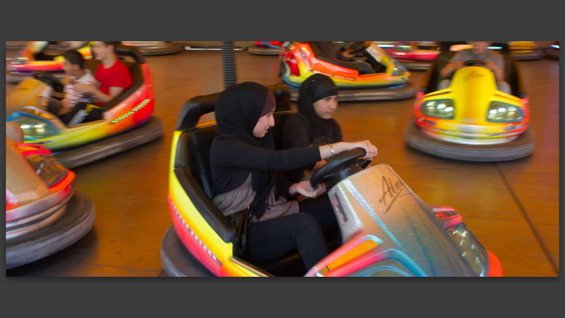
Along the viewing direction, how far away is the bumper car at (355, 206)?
2.82 meters
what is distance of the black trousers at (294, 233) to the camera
2.90 meters
